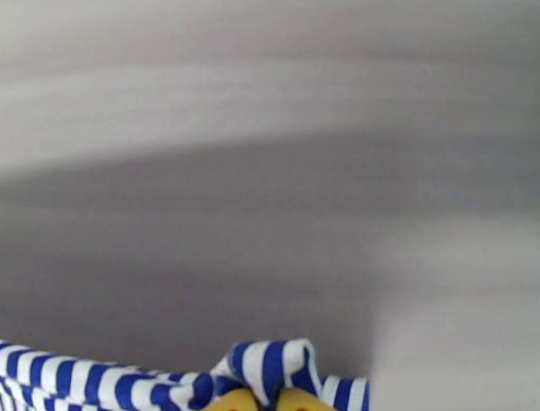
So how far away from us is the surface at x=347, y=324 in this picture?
15.0 cm

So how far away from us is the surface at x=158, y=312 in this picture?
16.1 cm

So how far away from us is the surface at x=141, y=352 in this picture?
16.3 cm

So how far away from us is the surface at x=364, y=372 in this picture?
15.0 cm

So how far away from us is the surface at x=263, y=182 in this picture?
15.2 cm

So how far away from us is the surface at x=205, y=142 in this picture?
15.5 cm

